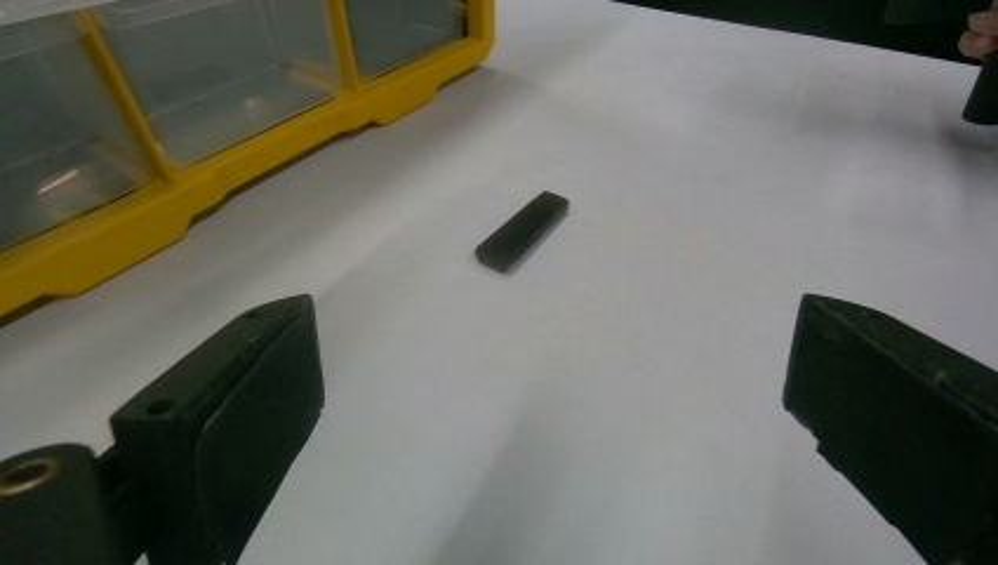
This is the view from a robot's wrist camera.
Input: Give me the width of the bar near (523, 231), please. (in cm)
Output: 2.0 cm
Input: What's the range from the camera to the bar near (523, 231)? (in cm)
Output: 25.1 cm
